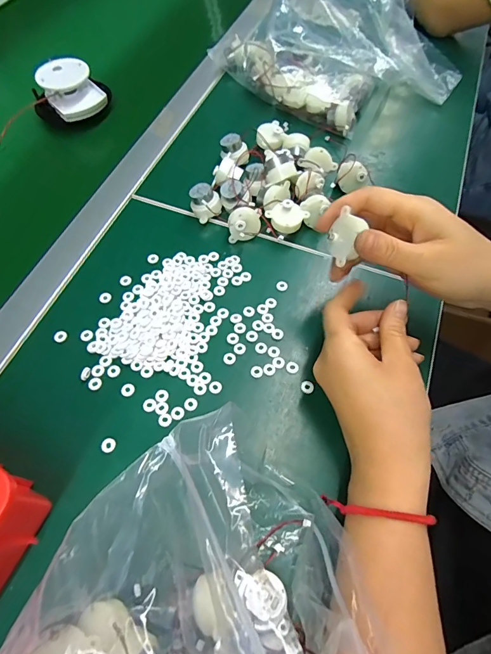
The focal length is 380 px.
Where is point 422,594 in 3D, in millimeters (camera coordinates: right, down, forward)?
(98, 148, 208)

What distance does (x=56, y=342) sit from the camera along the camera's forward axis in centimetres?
33.7

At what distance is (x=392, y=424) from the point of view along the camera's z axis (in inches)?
9.29

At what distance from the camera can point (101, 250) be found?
1.270 feet

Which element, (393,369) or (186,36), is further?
(186,36)

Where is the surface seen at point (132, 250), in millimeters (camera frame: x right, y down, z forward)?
(-117, -79, 390)

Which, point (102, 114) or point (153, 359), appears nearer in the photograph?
point (153, 359)

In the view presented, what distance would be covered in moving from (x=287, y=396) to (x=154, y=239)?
0.704 feet

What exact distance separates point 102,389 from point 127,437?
49 mm

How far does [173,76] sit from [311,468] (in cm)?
162.2

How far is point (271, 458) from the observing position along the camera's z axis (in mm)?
292

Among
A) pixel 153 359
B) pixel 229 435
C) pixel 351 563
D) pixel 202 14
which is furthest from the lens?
pixel 202 14

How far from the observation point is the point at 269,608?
227mm

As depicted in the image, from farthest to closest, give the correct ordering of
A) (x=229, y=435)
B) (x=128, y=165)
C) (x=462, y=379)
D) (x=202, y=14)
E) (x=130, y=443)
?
(x=202, y=14)
(x=462, y=379)
(x=128, y=165)
(x=130, y=443)
(x=229, y=435)

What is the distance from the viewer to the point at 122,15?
4.211ft

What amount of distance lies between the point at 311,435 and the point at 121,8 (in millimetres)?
1569

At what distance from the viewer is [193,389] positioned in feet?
1.050

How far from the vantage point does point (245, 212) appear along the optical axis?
1.227 feet

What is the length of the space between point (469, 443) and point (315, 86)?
461 millimetres

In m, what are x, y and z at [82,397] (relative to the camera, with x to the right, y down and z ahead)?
(-0.137, 0.059, 0.317)

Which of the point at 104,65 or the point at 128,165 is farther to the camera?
the point at 104,65

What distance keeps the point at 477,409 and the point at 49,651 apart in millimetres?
461

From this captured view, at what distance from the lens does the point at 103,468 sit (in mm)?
288
